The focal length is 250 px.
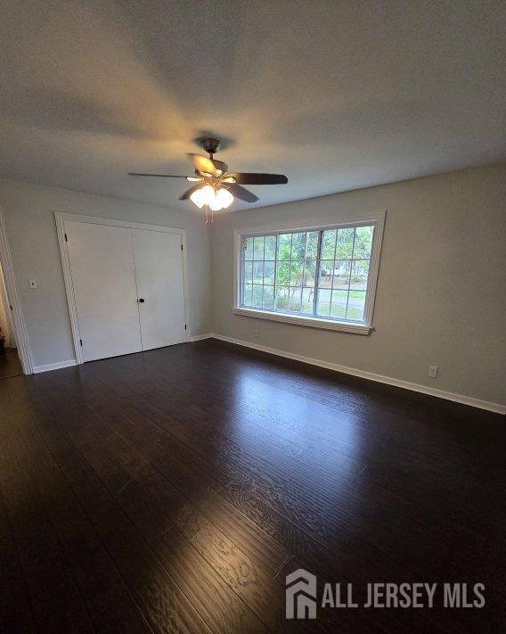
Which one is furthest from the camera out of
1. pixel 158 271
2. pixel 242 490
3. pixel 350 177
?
pixel 158 271

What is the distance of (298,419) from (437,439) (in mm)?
1153

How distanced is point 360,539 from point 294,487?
16.8 inches

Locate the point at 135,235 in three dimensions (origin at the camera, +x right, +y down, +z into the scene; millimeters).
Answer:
(-1798, -1244, 3783)

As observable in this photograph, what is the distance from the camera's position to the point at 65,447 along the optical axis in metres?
1.93

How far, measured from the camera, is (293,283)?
3.89 metres

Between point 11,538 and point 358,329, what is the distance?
11.1 ft

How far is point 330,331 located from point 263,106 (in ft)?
8.73

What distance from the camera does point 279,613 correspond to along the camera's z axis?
1011mm

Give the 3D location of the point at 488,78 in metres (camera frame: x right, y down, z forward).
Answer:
(1.20, -1.22, 1.26)

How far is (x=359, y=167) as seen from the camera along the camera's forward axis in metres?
2.38

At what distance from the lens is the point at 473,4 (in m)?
0.92

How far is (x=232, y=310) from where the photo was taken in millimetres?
4637

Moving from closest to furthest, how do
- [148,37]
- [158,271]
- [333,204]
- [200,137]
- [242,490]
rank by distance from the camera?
[148,37]
[242,490]
[200,137]
[333,204]
[158,271]

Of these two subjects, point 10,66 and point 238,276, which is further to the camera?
point 238,276

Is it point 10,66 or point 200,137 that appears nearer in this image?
point 10,66

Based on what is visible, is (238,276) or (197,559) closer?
(197,559)

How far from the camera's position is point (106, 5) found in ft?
3.14

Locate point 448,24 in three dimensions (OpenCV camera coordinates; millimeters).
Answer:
(793, -1185, 1000)

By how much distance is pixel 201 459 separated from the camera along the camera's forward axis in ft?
5.97

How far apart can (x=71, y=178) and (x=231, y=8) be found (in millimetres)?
2716

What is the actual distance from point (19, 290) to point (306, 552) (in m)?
3.88

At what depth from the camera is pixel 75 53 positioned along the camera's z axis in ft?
3.83
